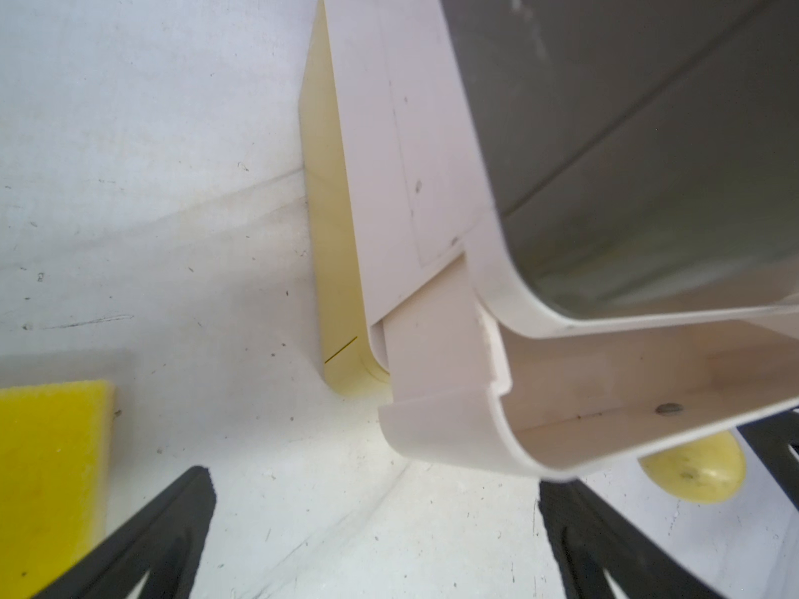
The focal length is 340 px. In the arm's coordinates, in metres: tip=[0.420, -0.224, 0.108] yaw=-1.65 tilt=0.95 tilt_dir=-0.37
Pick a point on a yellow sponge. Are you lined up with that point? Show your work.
Yellow sponge: at (7, 450)
Where the gripper would land, going straight down: (315, 471)
Error right in the picture ≈ -0.115 m
Error up in the picture ≈ 0.009 m
Picture right, in the arm's axes = (cos(yaw), sin(yaw)) = (cos(-1.65), sin(-1.65)) = (-0.079, -0.997)
Picture up, in the arm's axes = (-sin(yaw), cos(yaw)) = (0.997, -0.079)
Move = error right * picture right + error up * picture up = -0.115 * (-0.079, -0.997) + 0.009 * (0.997, -0.079) = (0.018, 0.114) m
Goal = tip + move = (0.420, -0.224) + (0.018, 0.114) = (0.438, -0.110) m
Length of the move = sqrt(0.018^2 + 0.114^2) = 0.115 m
Lined up (within 0.02 m)? 0.115 >= 0.02, so no
